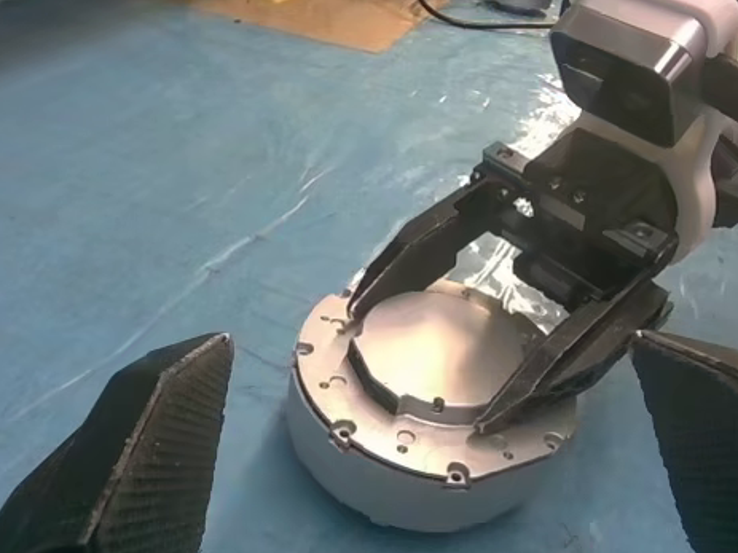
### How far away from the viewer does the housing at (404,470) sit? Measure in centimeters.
17.7 centimeters from the camera.

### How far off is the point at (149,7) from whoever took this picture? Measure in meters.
Approximately 0.630 meters.

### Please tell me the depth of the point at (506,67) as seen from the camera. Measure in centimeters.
Around 61.8 centimeters.

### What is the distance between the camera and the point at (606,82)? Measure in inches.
Maybe 7.3 inches.

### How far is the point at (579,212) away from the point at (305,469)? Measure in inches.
Straight line: 4.9 inches.

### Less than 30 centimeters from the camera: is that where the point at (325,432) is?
Yes

